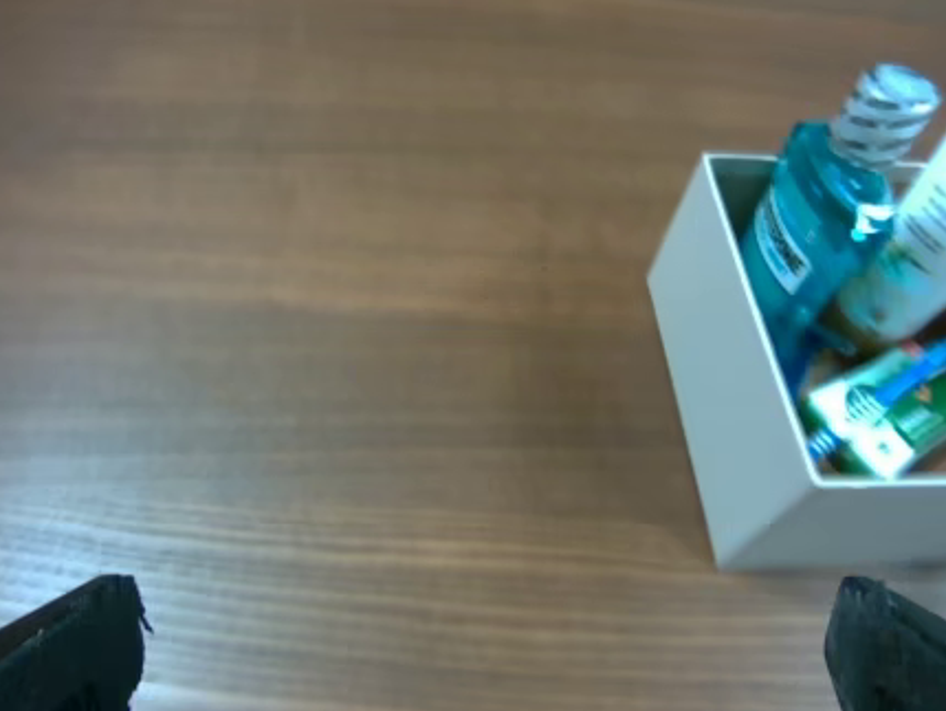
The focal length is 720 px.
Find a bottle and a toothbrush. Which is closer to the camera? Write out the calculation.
Bottle: pixel (819, 234), depth ≈ 32.3 cm
Toothbrush: pixel (867, 401), depth ≈ 37.6 cm
Comparison: 32.3 < 37.6
Closer to the camera: bottle
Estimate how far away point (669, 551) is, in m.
0.352
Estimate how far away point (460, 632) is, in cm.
32.1
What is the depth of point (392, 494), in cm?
35.4
